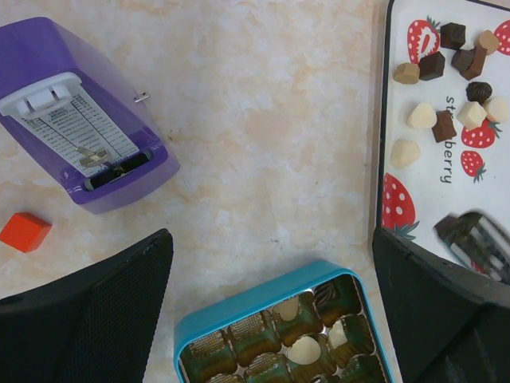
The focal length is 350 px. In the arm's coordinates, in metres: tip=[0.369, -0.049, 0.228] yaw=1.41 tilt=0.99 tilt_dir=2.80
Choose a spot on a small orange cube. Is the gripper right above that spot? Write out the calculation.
Small orange cube: pixel (26, 229)
Spot straight below the gripper: (217, 229)
Offset right in the image ≈ -0.161 m
Offset up in the image ≈ 0.000 m
Image right, in the arm's axes = (cos(yaw), sin(yaw)) = (cos(1.41), sin(1.41)) = (0.160, 0.987)
Image up, in the arm's axes = (-sin(yaw), cos(yaw)) = (-0.987, 0.160)
Move = offset right × image right + offset up × image up = -0.161 × (0.160, 0.987) + 0.000 × (-0.987, 0.160) = (-0.026, -0.159) m
Goal = tip + move = (0.369, -0.049) + (-0.026, -0.159) = (0.343, -0.208) m
Length of the move = √((-0.026)² + (-0.159)²) = 0.161 m
Lined up (within 0.02 m)? 0.161 ≥ 0.02, so no
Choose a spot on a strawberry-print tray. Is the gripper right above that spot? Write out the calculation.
Strawberry-print tray: pixel (486, 171)
Spot straight below the gripper: (217, 229)
Offset right in the image ≈ 0.338 m
Offset up in the image ≈ 0.074 m
Image right, in the arm's axes = (cos(yaw), sin(yaw)) = (cos(1.41), sin(1.41)) = (0.160, 0.987)
Image up, in the arm's axes = (-sin(yaw), cos(yaw)) = (-0.987, 0.160)
Move = offset right × image right + offset up × image up = 0.338 × (0.160, 0.987) + 0.074 × (-0.987, 0.160) = (-0.019, 0.345) m
Goal = tip + move = (0.369, -0.049) + (-0.019, 0.345) = (0.350, 0.296) m
Length of the move = √((-0.019)² + 0.345²) = 0.346 m
Lined up (within 0.02 m)? 0.346 ≥ 0.02, so no
